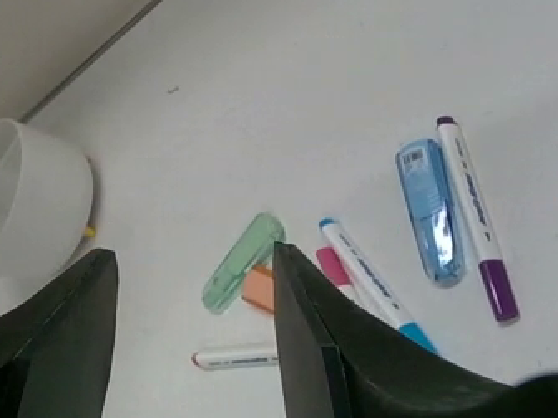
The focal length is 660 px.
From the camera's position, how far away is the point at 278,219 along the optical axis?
0.47 m

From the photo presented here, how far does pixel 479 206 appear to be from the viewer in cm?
36.9

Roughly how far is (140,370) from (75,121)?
31.4 centimetres

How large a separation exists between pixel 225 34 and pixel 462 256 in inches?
12.06

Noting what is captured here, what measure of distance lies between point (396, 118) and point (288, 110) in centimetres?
9.7

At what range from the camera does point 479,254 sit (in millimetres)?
354

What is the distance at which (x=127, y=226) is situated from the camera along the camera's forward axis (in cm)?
59.1

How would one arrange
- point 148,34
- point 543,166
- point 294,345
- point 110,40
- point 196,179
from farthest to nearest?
1. point 110,40
2. point 148,34
3. point 196,179
4. point 543,166
5. point 294,345

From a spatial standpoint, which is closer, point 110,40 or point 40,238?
point 40,238

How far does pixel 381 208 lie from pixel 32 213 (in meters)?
0.32

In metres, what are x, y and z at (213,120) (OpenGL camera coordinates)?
(-0.056, 0.075, -0.550)

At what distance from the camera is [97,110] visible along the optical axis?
0.69 metres

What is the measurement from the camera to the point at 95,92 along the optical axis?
70.0 cm

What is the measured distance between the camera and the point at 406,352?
8.8 centimetres

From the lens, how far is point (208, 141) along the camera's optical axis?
1.789 ft

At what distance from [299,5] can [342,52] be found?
0.07 m

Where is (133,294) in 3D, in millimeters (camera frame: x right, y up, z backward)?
(-125, -73, -558)

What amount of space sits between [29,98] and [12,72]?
0.05m

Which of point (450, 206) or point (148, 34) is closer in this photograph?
point (450, 206)

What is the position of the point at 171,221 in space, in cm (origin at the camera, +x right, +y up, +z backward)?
(-9.1, -1.0, -55.0)

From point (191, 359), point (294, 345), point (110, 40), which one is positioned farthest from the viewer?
point (110, 40)

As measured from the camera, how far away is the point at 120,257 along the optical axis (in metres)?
0.59

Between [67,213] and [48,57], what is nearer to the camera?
[67,213]
